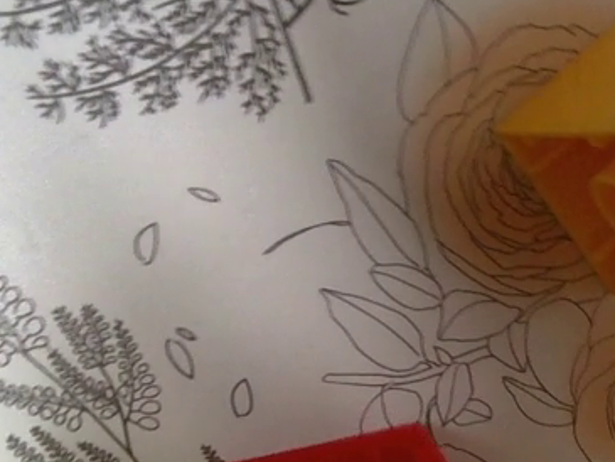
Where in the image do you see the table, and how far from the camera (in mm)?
(54, 216), 85 mm

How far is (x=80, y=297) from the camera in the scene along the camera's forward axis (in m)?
0.086

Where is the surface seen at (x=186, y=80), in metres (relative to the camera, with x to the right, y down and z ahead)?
(-0.015, -0.019, 0.084)

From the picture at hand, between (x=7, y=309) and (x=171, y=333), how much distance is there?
21mm

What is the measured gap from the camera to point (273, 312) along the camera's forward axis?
0.089 m

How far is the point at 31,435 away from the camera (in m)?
0.088

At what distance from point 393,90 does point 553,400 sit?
5.2 cm

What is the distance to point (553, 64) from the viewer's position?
8.9cm

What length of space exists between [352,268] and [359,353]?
0.012m

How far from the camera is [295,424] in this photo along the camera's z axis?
92 mm

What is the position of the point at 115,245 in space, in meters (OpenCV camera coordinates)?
(-0.025, 0.002, 0.086)

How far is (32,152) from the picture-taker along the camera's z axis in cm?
8.3

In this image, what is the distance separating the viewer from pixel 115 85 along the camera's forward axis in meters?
0.083

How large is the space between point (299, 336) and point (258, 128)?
0.093 ft

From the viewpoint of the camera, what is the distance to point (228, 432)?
91 mm
